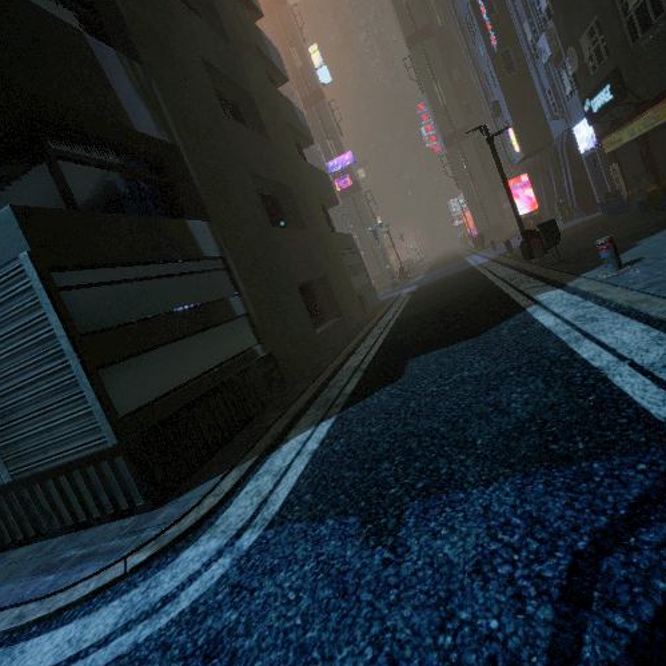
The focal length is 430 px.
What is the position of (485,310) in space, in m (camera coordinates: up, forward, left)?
(0.43, 8.22, -2.91)

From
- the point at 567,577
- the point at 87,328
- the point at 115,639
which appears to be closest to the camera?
the point at 567,577

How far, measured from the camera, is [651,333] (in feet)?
13.3

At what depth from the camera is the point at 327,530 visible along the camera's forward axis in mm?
2923

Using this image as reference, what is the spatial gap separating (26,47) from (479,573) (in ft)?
23.9

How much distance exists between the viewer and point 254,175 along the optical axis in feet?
37.1

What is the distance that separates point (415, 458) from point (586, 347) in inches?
86.9

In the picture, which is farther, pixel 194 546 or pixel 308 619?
pixel 194 546

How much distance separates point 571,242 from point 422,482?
12166 millimetres

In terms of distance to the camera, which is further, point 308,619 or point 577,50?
point 577,50

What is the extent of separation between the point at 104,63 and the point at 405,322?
797 cm

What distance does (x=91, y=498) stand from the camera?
478 centimetres

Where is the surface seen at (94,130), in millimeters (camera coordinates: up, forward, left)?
(3033, 6367, 3579)

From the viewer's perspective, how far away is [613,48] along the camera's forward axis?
13428 millimetres

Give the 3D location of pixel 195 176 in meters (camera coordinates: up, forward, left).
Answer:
(2.97, 8.12, 2.63)

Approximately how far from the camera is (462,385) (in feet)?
15.3

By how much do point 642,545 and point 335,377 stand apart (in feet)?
20.6

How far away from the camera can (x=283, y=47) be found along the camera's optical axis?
39829 millimetres

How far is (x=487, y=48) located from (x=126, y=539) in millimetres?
26125

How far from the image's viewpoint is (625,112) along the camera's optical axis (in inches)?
557

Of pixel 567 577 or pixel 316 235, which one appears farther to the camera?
pixel 316 235

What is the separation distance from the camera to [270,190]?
13243 millimetres

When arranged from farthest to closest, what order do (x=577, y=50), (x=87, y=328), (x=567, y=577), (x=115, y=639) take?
(x=577, y=50)
(x=87, y=328)
(x=115, y=639)
(x=567, y=577)
